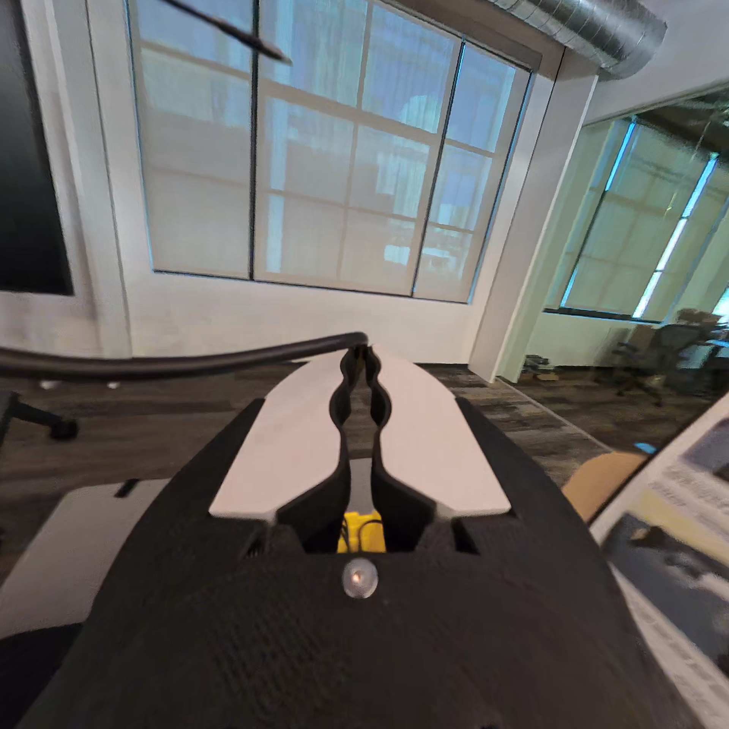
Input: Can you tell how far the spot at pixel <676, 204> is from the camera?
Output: 3.83 meters
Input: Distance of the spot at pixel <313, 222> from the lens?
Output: 2.62 meters
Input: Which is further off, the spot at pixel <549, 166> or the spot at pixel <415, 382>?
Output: the spot at pixel <549, 166>
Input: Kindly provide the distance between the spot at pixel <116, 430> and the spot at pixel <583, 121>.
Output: 4.06 meters
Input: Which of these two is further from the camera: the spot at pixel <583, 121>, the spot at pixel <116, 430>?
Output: the spot at pixel <583, 121>
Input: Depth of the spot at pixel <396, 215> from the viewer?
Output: 2.82 meters
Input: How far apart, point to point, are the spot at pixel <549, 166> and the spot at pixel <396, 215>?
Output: 1.42 meters
